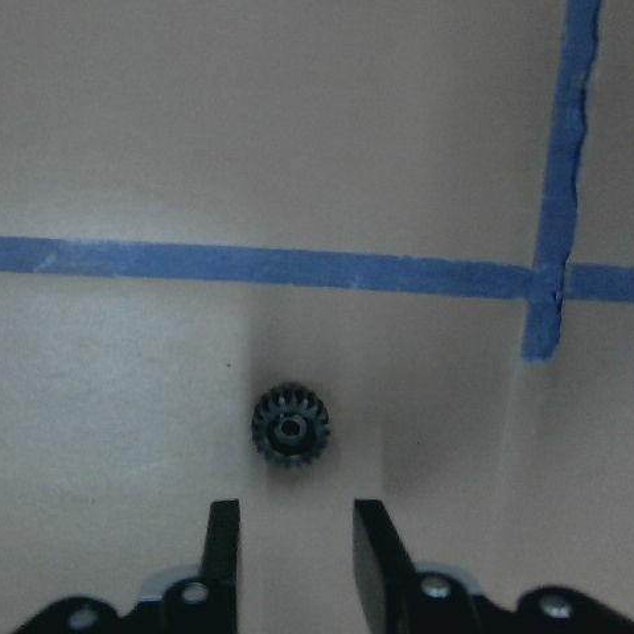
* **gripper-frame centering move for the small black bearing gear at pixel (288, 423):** 1 millimetre left, then 26 millimetres up
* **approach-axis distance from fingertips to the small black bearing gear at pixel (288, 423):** 18 millimetres
